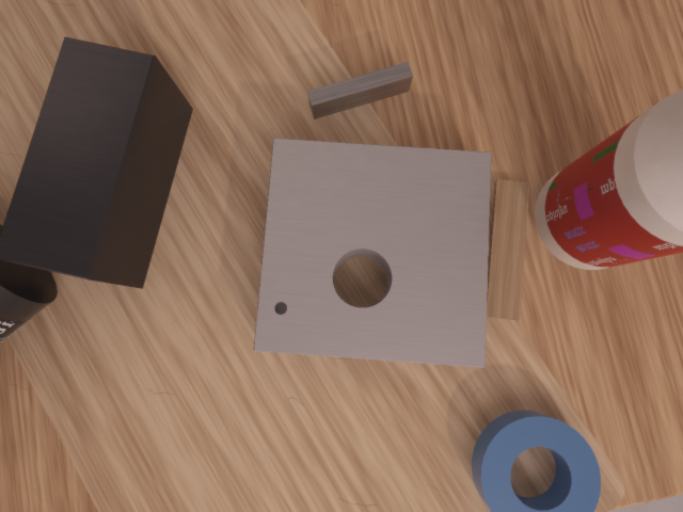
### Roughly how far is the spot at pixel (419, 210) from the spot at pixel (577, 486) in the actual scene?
~17 centimeters

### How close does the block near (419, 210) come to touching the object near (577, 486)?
~3 centimeters

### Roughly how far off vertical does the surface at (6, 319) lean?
~14 deg

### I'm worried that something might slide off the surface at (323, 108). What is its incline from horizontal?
~89 deg

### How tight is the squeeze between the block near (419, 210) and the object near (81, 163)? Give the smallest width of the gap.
~6 centimeters

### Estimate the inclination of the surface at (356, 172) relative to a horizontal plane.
~0 deg

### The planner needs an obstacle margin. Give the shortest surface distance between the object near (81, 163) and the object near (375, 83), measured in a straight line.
~7 centimeters

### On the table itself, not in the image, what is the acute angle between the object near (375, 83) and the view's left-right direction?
~17 deg

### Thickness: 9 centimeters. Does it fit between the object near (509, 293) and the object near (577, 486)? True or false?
False

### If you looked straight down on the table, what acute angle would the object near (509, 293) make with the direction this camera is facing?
~9 deg

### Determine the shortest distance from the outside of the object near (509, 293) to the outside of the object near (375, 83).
~8 centimeters

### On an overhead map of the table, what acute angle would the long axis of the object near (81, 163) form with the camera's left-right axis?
~77 deg

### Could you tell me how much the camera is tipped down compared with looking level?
~82 deg

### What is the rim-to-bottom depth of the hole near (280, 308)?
~1 centimeter

